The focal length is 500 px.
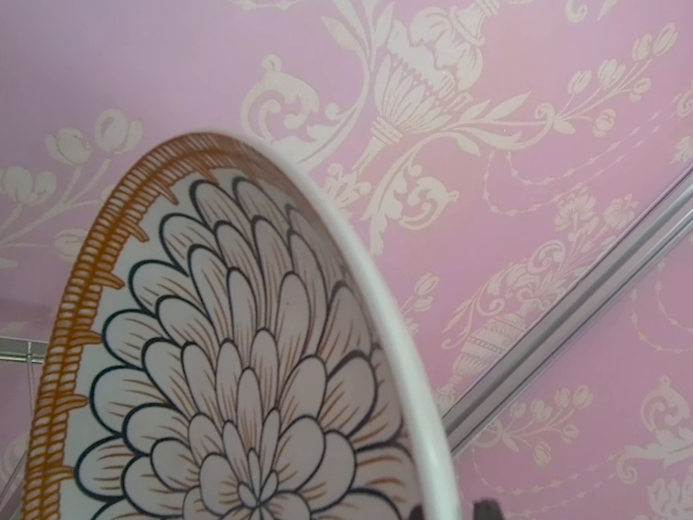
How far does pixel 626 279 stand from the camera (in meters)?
0.499

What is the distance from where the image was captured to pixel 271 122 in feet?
1.057

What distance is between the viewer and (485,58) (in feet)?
1.086

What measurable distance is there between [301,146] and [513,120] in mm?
162

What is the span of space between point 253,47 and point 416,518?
10.34 inches

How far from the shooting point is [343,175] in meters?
0.359

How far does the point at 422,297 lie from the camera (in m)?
0.464

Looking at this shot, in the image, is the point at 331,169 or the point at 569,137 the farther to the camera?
the point at 569,137

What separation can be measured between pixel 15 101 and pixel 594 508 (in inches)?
21.68

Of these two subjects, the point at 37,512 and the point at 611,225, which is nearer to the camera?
the point at 37,512

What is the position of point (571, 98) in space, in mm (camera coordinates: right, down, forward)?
(179, -121, 370)

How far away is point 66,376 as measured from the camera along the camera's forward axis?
22.0 centimetres

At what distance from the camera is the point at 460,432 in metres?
0.599

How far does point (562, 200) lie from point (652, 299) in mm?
164

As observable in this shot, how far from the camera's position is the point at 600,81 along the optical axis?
1.204 ft

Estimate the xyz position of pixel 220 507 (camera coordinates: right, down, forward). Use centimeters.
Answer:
(-4.0, 7.8, 18.6)

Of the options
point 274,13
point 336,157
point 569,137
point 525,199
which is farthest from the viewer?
point 525,199
